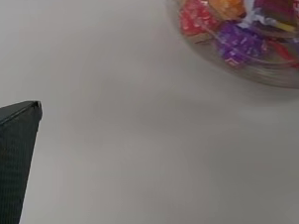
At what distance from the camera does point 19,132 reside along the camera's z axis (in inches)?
3.37

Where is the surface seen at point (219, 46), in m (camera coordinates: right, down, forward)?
(0.034, -0.032, 0.188)

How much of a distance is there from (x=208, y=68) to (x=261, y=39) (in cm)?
4.2

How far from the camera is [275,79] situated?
0.188 metres

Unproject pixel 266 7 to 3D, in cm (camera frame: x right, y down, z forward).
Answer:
(4.9, -4.4, 16.2)

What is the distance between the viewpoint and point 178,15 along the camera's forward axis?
0.203 m

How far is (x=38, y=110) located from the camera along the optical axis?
0.100m

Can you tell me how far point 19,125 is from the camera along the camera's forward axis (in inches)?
3.36

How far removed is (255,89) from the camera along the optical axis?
20.2 centimetres

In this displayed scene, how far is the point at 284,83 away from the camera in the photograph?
0.621 ft

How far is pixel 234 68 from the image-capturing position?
7.53 inches

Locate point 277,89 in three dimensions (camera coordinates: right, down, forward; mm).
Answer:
(66, -12, 202)

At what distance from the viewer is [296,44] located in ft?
0.563
